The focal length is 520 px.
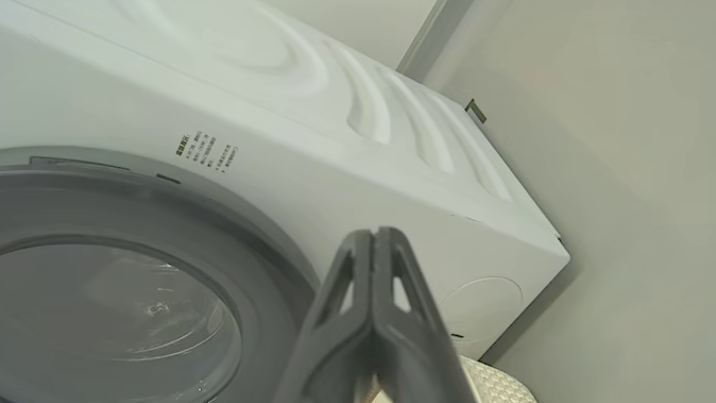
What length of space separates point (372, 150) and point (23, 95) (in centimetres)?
29.1

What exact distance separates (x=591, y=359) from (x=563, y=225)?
0.549ft

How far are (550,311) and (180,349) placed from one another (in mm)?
446

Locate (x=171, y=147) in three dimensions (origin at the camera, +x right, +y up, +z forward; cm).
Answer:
(-15.2, 4.4, 43.0)

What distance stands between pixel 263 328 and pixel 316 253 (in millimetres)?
102

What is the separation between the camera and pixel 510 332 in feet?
2.198

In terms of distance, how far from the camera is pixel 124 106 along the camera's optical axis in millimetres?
405

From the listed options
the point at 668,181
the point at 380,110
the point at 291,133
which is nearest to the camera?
the point at 291,133

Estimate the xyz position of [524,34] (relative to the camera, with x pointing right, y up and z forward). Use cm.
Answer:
(28.3, 28.5, 87.5)

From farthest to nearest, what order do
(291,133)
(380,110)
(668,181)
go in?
(380,110) > (668,181) > (291,133)

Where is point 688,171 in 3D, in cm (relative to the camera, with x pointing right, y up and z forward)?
(33.8, 3.0, 52.3)

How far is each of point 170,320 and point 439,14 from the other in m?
0.769

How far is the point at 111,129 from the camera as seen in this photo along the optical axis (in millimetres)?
415

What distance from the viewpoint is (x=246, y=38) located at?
562mm

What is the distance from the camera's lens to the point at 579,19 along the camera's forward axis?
76.2 centimetres

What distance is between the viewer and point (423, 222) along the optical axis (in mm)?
515

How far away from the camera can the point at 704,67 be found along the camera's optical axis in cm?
54.6

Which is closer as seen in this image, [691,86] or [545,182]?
[691,86]

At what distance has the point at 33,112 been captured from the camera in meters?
0.398

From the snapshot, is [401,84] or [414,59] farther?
[414,59]

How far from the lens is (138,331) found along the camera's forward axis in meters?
0.627

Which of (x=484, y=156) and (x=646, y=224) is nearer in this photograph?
(x=646, y=224)

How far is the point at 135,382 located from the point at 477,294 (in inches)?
16.68
